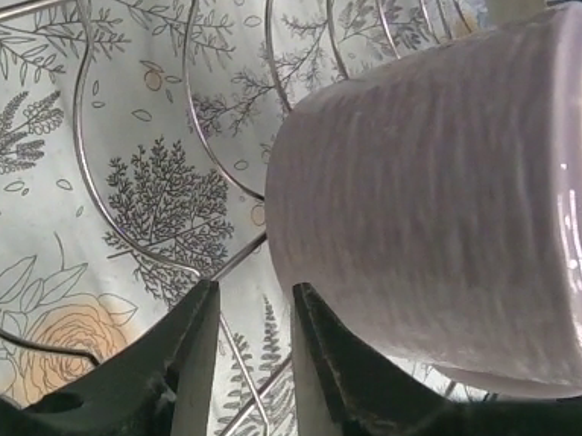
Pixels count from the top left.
Query: I want to know how far the surface at (559, 20) is from the camera. Give it in m.
Result: 0.15 meters.
Query: Estimate depth: the surface at (392, 274). Give it in m.
Result: 0.17 meters.
Query: From the camera, how far is the surface at (435, 8), in m?
Result: 0.39 meters.
